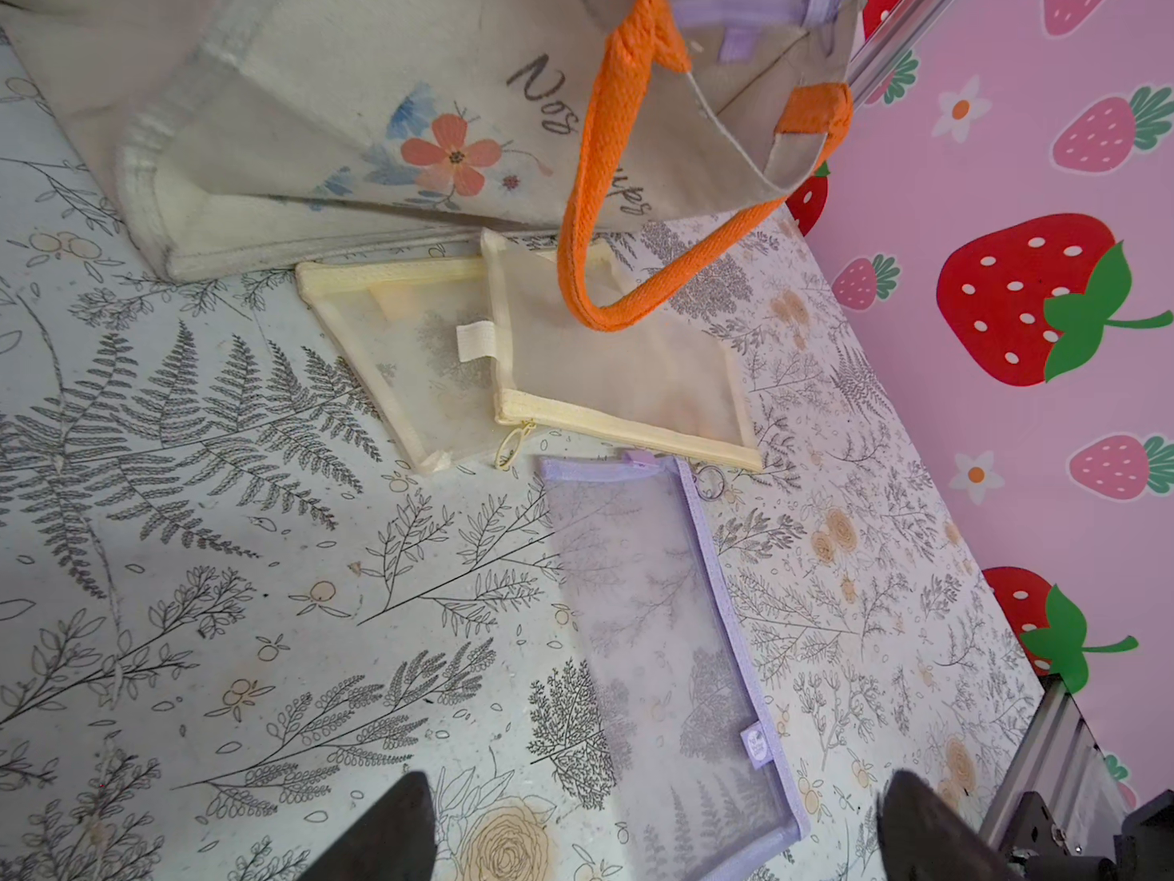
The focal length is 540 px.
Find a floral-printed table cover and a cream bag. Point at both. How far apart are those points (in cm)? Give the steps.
Floral-printed table cover: at (234, 623), depth ≈ 20.0 cm
Cream bag: at (282, 126), depth ≈ 20.7 cm
Offset in the image plane ≈ 17.8 cm
Depth offset = 20.7 - 20.0 = 0.7 cm
Total distance = sqrt(offset in the image plane^2 + depth offset^2) = sqrt(17.8^2 + 0.7^2) = 17.8 cm
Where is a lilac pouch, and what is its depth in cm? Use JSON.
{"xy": [714, 813], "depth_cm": 28.6}
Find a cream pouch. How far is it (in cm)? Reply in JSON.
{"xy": [645, 386], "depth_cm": 39.1}
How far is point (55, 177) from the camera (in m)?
0.222
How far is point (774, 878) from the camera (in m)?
0.290
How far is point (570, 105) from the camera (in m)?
0.235
